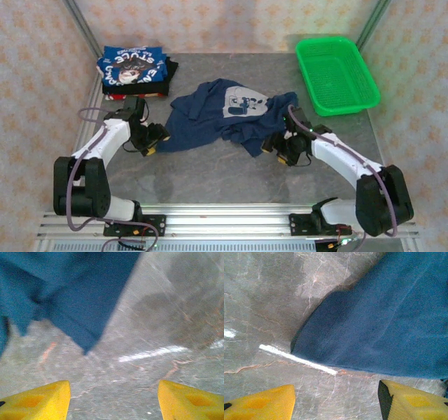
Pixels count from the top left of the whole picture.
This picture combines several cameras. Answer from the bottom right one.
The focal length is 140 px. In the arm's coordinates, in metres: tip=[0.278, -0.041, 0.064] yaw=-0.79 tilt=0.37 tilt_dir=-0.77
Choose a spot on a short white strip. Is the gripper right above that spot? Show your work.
Short white strip: at (298, 358)
Going straight down, the gripper lands at: (318, 352)
Offset right in the image ≈ -0.019 m
Offset up in the image ≈ -0.006 m
Image right, in the arm's axes = (cos(yaw), sin(yaw)) = (cos(-0.79), sin(-0.79)) = (0.704, -0.710)
Image up, in the arm's axes = (-sin(yaw), cos(yaw)) = (0.710, 0.704)
Move = offset right × image right + offset up × image up = -0.019 × (0.704, -0.710) + (-0.006) × (0.710, 0.704) = (-0.018, 0.009) m
Goal = tip + move = (0.278, -0.041) + (-0.018, 0.009) = (0.260, -0.032) m
Distance to move = √((-0.018)² + 0.009²) = 0.02012 m
Lined up (within 0.02 m)? 0.02012 ≥ 0.02, so no
